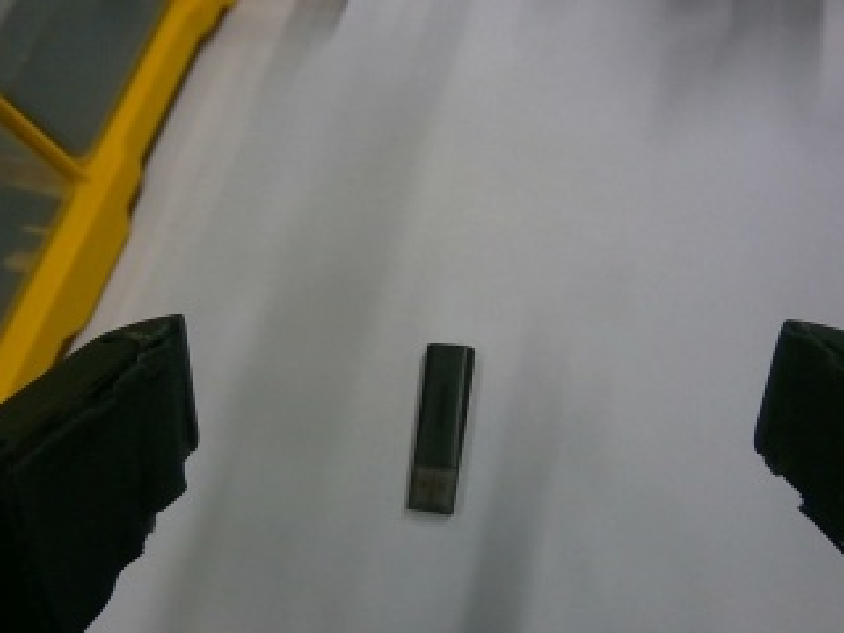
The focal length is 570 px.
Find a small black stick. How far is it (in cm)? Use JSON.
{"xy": [444, 425], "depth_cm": 20.7}
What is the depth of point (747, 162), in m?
0.237
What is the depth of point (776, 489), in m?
0.192
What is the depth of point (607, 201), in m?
0.239
